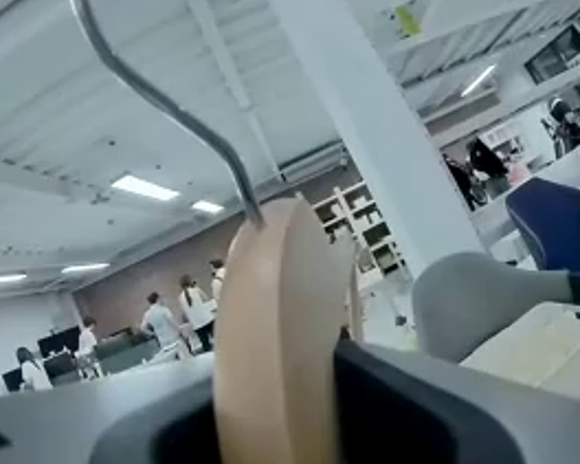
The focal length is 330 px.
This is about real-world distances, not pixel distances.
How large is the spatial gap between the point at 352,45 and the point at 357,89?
18.0cm

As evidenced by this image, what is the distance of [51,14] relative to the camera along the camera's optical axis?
3.766 ft

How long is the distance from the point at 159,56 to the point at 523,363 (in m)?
2.534

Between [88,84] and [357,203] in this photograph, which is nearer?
[88,84]

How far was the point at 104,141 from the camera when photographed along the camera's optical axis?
2747 millimetres

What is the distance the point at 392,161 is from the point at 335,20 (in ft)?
1.896

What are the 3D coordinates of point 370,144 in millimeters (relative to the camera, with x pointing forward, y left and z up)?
(1052, -266, 291)

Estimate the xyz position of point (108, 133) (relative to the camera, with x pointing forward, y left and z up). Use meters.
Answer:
(2.648, 1.594, 0.818)

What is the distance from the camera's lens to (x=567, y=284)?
0.700m

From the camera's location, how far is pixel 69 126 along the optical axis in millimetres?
2297

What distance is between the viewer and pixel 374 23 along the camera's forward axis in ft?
8.741

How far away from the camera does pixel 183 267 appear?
5.089 meters

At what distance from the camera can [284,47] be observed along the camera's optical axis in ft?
8.424

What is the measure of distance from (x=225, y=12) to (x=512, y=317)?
228.4cm

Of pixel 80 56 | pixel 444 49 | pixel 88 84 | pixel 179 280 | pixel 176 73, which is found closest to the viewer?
pixel 444 49

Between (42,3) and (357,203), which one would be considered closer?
(42,3)

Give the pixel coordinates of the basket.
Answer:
(572, 344)

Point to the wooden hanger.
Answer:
(284,390)

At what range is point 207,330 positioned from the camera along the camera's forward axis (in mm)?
5141
